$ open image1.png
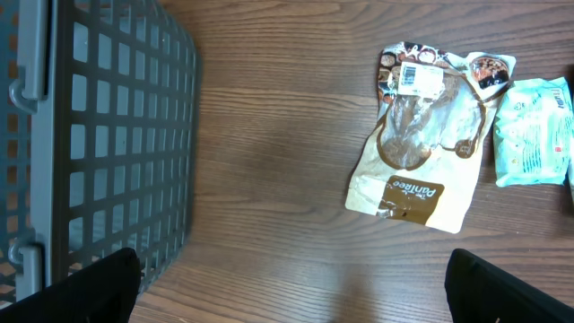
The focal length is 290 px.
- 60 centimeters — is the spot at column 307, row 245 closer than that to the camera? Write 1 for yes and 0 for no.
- 1
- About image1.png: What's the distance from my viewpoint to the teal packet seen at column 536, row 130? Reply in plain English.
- The camera is 33.5 centimeters from the teal packet seen at column 536, row 130.
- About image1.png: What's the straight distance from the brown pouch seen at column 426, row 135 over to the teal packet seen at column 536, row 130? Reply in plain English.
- Just about 12.0 centimeters.
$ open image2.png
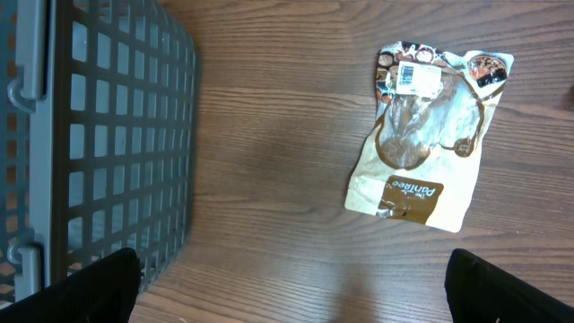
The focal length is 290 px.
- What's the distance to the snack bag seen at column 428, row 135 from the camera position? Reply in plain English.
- 36.6 centimeters or so.
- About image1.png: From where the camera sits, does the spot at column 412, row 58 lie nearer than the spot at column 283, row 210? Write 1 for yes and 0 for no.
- 1
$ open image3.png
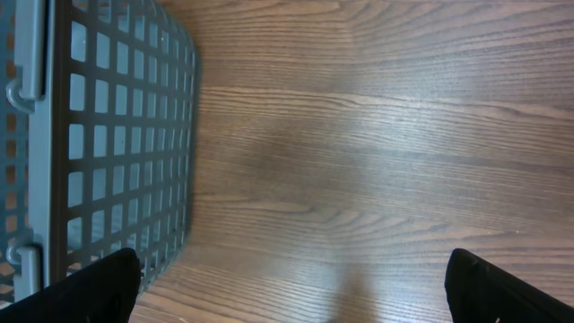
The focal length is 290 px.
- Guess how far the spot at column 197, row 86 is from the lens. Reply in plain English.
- Maybe 44.1 centimeters.
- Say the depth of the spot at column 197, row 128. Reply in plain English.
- Depth: 45.7 centimeters.
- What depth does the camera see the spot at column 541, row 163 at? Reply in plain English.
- The depth is 36.1 centimeters.
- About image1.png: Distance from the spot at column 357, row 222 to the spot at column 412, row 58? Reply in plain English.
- The distance is about 22.7 centimeters.
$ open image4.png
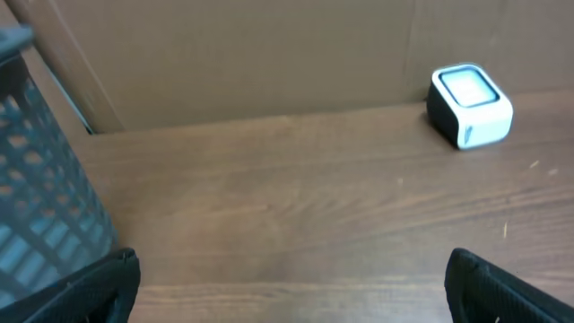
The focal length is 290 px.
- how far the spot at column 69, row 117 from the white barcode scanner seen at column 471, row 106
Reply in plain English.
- Approximately 84.1 centimeters.
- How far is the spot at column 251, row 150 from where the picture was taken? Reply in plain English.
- About 54.7 centimeters.
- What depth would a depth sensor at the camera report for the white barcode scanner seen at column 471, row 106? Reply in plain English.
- Roughly 44.6 centimeters.
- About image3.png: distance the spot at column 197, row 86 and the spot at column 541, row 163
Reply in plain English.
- They're about 47.7 centimeters apart.
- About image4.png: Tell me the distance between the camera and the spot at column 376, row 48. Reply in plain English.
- That's 54.0 centimeters.
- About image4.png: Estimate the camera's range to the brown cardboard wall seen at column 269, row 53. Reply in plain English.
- Approximately 56.3 centimeters.
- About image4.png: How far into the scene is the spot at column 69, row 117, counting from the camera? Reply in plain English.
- 68.9 centimeters from the camera.
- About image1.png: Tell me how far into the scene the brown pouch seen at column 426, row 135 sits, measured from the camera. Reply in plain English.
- Close to 36.4 centimeters.
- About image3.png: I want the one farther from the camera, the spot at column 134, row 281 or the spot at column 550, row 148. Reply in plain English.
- That's the spot at column 550, row 148.
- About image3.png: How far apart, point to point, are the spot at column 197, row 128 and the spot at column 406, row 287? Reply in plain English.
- Around 38.6 centimeters.
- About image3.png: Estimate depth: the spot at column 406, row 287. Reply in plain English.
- It's 40.6 centimeters away.
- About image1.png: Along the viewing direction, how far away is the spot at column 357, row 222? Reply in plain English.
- It's about 41.3 centimeters away.
